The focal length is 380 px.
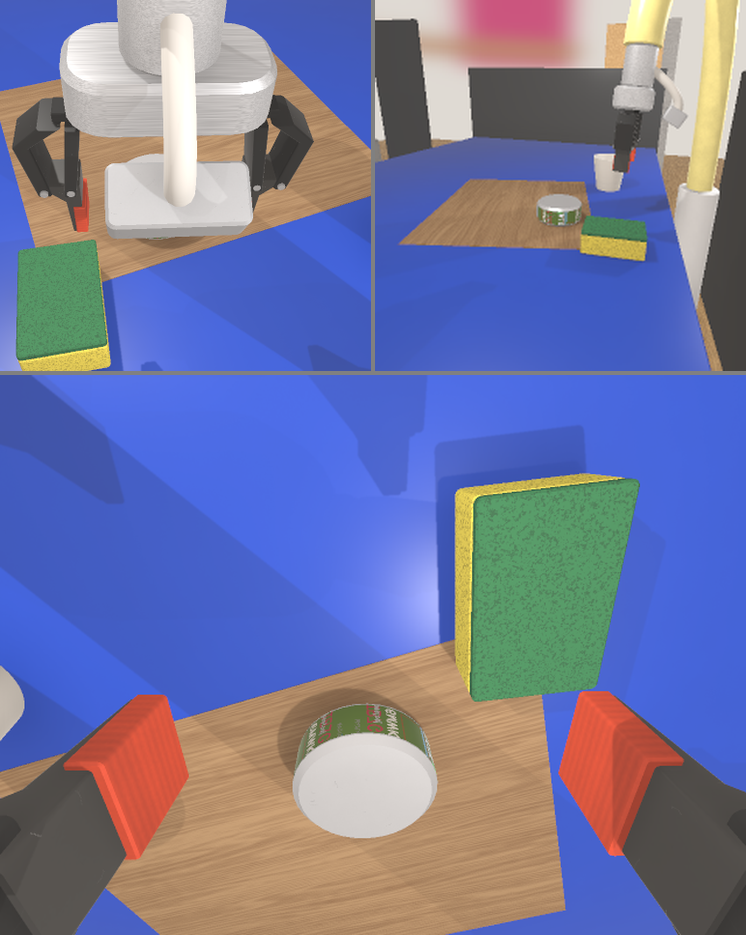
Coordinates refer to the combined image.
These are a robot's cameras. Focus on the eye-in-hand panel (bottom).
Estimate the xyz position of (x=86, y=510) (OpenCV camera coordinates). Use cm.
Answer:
(-13.0, -6.6, 17.2)

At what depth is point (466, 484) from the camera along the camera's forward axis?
0.174m

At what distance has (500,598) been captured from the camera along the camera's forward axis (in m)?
0.160

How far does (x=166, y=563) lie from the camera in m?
0.185

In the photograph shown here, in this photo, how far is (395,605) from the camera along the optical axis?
0.658 feet

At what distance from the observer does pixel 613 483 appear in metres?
0.141

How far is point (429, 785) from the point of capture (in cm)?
21.6

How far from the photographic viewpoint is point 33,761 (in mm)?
241

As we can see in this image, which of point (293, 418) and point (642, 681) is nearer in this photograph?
point (293, 418)

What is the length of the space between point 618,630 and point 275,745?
0.708 feet

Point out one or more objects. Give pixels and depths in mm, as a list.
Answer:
- sponge [538, 581]: 157 mm
- can [363, 771]: 209 mm

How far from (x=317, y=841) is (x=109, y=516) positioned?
250mm

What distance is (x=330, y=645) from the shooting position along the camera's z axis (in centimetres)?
21.1

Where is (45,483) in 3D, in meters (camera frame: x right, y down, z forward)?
(-0.145, -0.075, 0.166)

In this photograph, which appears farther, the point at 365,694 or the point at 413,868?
the point at 413,868

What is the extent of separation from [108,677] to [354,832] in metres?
0.170

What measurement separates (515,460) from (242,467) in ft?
0.399

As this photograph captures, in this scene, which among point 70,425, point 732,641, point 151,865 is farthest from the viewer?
point 151,865
